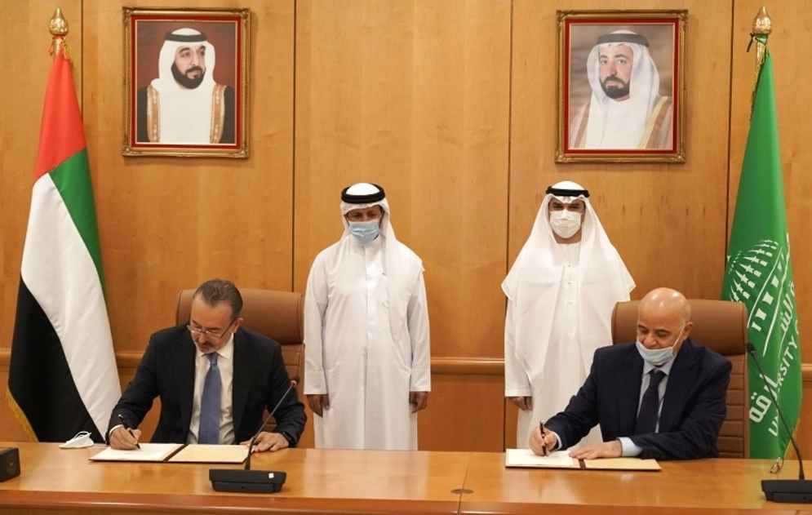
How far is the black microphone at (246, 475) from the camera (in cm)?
270.3
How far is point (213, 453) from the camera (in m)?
3.137
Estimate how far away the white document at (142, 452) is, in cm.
312.8
